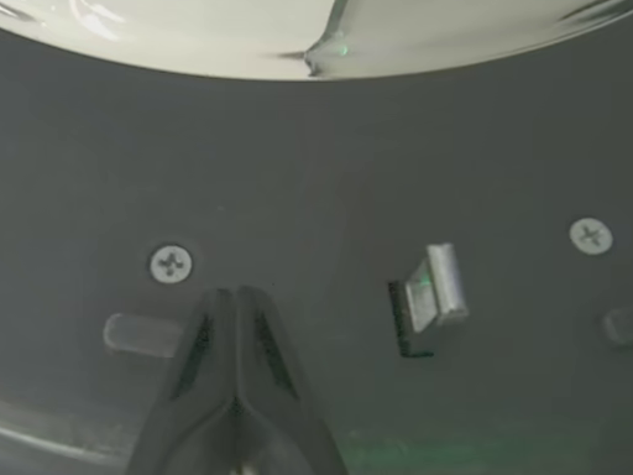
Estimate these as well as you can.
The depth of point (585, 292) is 11.7 cm.
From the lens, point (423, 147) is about 12.7 cm away.
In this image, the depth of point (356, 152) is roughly 12.4 cm.
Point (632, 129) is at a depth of 13.3 cm.
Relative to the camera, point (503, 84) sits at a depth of 13.8 cm.
